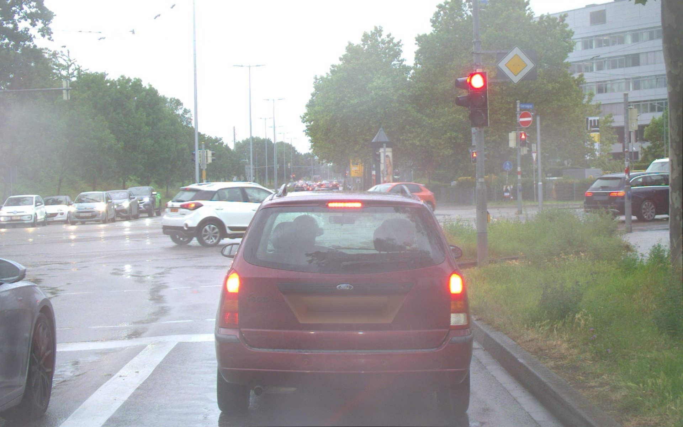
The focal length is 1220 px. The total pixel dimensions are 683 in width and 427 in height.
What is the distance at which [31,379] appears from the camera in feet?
23.6

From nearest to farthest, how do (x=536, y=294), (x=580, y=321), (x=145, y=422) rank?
(x=145, y=422), (x=580, y=321), (x=536, y=294)

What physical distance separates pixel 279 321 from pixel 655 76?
3069 millimetres

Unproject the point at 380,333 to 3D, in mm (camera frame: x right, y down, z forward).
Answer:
(244, 735, 7265)

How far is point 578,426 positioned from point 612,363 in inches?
61.3

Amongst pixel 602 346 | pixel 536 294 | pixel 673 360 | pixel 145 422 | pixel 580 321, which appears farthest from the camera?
pixel 536 294

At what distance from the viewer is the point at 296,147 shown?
7.34m

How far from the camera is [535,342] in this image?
10.8 meters

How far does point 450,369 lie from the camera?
7280 millimetres

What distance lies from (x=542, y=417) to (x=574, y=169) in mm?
1687

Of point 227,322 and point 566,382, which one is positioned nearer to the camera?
point 227,322

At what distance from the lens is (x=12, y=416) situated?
23.9 ft

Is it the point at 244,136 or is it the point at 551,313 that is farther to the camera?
the point at 551,313

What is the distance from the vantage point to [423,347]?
7.26 m

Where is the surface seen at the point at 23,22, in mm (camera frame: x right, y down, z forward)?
(-18139, -10636, 70066)

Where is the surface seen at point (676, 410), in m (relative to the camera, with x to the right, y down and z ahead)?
(2.00, 1.18, 7.22)

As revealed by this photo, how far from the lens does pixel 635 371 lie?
8.40m

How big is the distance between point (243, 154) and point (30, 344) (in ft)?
5.59

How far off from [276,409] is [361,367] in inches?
22.3

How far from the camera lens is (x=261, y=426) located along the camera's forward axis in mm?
7412

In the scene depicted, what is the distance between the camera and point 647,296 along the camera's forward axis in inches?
471

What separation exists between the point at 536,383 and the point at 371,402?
1.59 m
